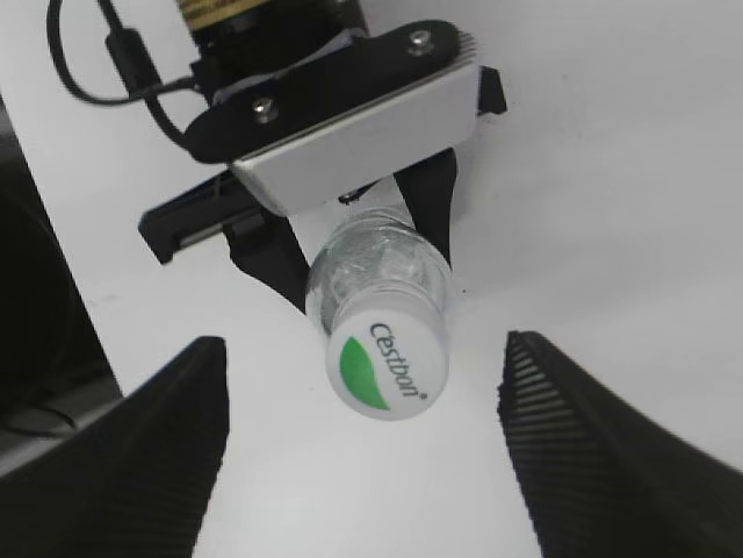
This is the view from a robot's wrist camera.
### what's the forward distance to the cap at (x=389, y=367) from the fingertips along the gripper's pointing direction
1.6 centimeters.

